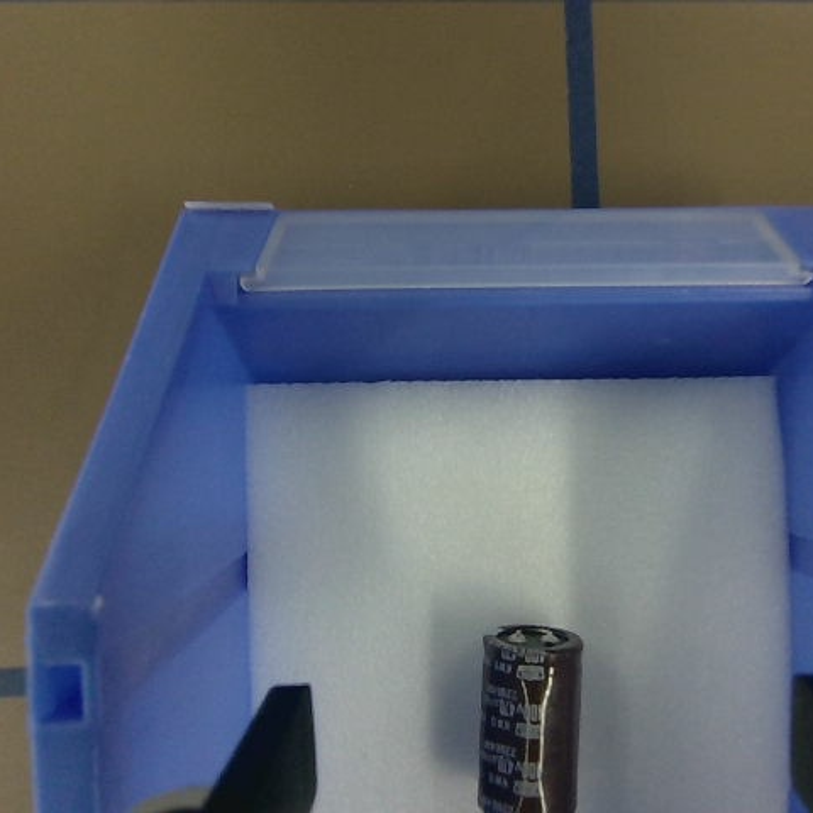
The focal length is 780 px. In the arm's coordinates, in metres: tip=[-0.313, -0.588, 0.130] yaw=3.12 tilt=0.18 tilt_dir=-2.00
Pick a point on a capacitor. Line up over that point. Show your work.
Capacitor: at (530, 681)
Where the gripper would land: (504, 607)
Gap right in the image ≈ 0.004 m
Gap up in the image ≈ -0.015 m
Image right, in the arm's axes = (cos(yaw), sin(yaw)) = (cos(3.12), sin(3.12)) = (-1.000, 0.022)
Image up, in the arm's axes = (-sin(yaw), cos(yaw)) = (-0.022, -1.000)
Move = gap right · image right + gap up · image up = 0.004 · (-1.000, 0.022) + (-0.015) · (-0.022, -1.000) = (-0.004, 0.015) m
Target = tip + move = (-0.313, -0.588) + (-0.004, 0.015) = (-0.317, -0.573) m
Distance to move = √((-0.004)² + 0.015²) = 0.016 m
Already lined up (within 0.02 m)? 0.016 < 0.02, so yes
